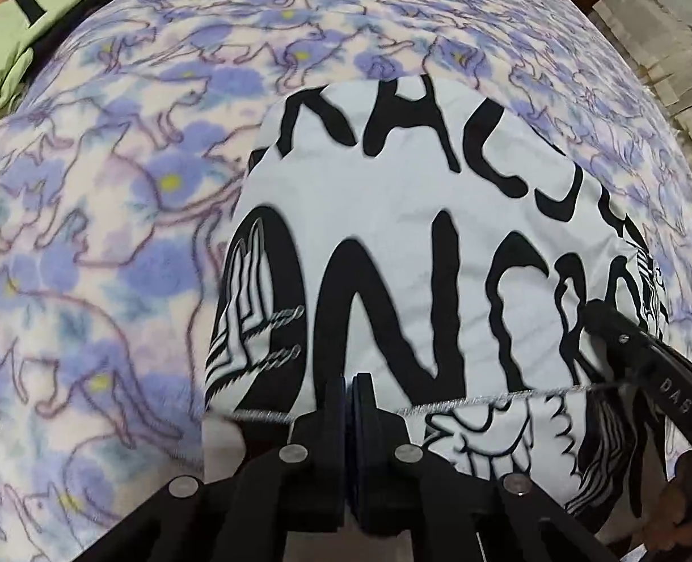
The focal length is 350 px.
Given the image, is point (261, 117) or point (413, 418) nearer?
point (413, 418)

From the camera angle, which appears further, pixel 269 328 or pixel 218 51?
pixel 218 51

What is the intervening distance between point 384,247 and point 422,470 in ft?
0.302

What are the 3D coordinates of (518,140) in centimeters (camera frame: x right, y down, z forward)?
(10.6, -8.7, 18.5)

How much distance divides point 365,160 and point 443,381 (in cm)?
10.3

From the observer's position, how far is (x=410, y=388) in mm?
129

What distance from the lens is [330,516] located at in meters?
0.060

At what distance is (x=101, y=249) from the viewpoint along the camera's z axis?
0.160 meters

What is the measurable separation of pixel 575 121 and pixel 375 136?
0.300 meters

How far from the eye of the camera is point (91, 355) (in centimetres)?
14.1

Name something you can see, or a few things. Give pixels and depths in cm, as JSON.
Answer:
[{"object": "white garment", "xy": [399, 232], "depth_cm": 14.6}, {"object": "floral bed", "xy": [58, 254], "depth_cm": 15.3}]

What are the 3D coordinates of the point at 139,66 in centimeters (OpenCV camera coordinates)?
(-17.1, -18.4, 21.5)

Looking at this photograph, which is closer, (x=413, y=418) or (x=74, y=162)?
(x=413, y=418)

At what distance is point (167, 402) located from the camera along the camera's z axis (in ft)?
0.471

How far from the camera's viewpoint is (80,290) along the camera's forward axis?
0.492ft

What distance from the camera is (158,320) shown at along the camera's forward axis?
0.508 ft

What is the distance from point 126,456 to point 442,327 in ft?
0.526

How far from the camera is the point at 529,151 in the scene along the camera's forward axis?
185 mm
